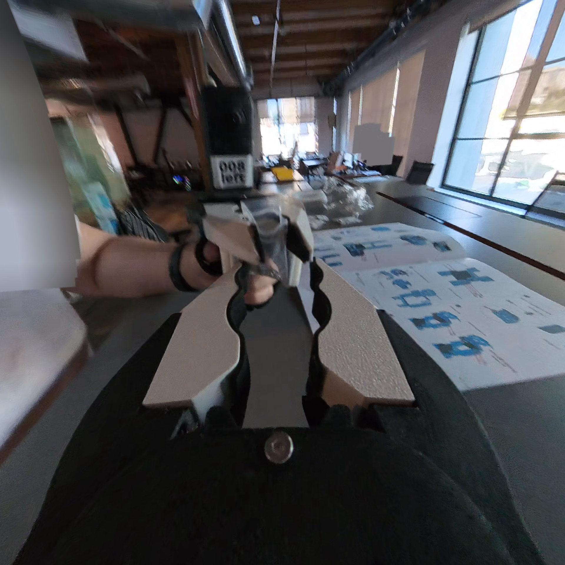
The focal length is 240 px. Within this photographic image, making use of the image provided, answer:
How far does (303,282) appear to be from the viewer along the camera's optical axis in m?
0.35

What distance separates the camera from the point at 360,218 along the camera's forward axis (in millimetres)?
613

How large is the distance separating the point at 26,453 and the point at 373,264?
0.42 metres

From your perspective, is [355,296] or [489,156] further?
[489,156]

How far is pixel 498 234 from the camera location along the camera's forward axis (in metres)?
0.47

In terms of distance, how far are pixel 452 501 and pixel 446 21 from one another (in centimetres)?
647.5

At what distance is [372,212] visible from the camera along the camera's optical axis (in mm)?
654

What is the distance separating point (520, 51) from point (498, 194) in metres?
1.81

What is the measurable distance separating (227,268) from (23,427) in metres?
0.22

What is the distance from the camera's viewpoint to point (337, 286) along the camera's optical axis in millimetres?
108

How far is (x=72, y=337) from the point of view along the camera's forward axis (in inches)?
10.71

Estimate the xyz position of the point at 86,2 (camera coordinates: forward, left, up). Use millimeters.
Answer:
(2167, 1795, 2562)

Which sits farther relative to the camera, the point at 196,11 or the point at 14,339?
the point at 196,11

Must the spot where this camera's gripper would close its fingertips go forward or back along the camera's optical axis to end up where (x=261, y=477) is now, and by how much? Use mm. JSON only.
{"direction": "back", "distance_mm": 107}

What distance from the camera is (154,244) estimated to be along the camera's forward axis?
33.1 centimetres

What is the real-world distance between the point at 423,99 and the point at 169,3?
4.69m

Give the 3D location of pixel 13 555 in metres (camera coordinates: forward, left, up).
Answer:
(0.129, 0.147, -0.149)

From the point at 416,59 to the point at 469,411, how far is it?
7.18 metres

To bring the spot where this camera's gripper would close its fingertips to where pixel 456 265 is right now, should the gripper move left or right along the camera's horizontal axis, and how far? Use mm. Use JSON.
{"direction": "right", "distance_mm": 266}

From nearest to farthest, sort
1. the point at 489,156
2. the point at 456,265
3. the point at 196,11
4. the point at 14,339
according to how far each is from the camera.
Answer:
the point at 14,339, the point at 456,265, the point at 196,11, the point at 489,156

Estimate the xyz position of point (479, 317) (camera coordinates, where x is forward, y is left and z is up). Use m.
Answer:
(0.264, -0.220, -0.039)

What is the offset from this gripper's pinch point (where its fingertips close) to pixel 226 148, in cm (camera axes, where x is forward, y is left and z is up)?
(6.3, 4.9, 10.9)

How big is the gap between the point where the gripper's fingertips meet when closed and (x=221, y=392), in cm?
9.7

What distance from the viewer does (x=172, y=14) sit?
2.26 meters

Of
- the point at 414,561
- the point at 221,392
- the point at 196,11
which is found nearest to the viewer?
the point at 414,561

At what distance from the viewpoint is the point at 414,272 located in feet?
1.15
